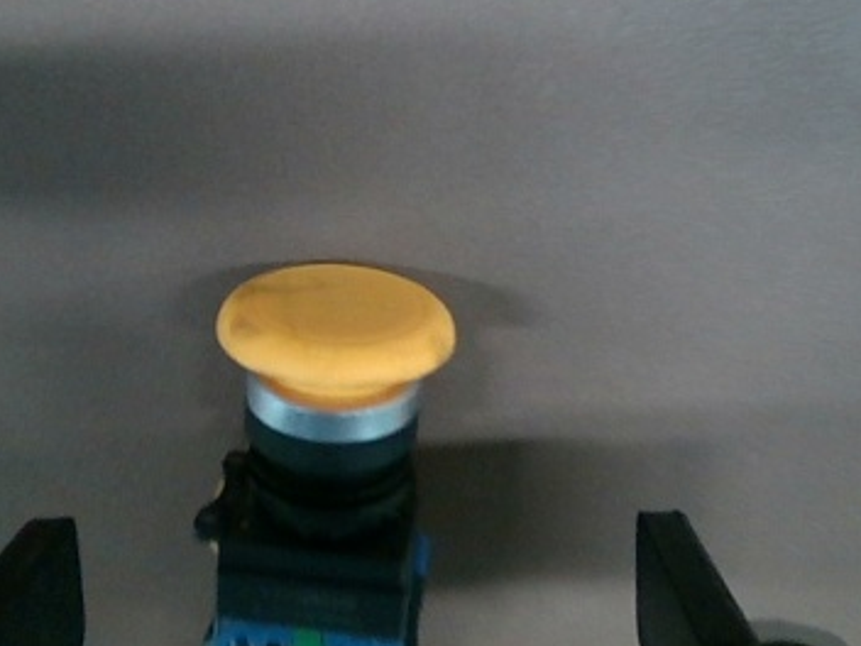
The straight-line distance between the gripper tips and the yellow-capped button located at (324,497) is 1.3 cm.
